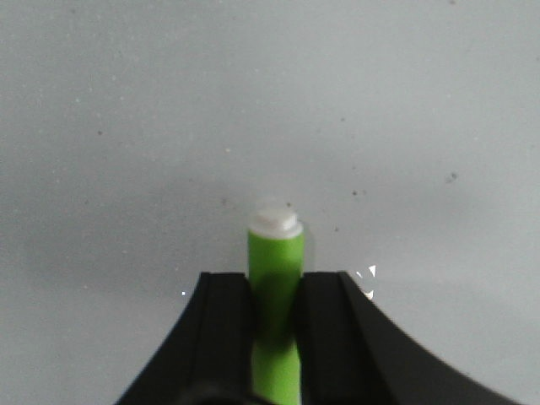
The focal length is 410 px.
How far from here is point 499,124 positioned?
123mm

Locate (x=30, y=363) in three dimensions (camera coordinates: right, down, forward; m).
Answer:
(-0.075, 0.054, 0.133)

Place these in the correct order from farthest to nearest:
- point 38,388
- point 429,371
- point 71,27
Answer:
point 38,388
point 71,27
point 429,371

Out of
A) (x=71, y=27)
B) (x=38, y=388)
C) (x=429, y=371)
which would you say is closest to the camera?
(x=429, y=371)

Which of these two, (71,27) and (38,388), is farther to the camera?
(38,388)

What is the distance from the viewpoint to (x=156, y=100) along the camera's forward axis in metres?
0.117

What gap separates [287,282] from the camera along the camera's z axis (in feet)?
0.356

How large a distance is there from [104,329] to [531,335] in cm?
13.9

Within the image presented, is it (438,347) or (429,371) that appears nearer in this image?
(429,371)

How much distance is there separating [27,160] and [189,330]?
7.2 centimetres

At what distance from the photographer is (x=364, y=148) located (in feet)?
0.402

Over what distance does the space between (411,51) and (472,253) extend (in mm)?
65

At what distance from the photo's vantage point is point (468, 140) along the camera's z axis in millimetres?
123

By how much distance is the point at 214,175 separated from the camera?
0.402 ft

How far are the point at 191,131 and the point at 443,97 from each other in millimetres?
73

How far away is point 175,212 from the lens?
4.90 inches

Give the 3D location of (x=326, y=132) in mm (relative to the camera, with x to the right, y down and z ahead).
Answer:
(17, -17, 121)

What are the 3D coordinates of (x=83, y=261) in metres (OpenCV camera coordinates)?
(-0.056, 0.021, 0.127)

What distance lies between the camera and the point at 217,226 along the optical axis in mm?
126

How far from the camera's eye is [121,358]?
0.440ft

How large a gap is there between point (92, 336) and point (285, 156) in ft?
0.272

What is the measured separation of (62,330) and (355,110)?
112 mm

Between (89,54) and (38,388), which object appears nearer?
(89,54)
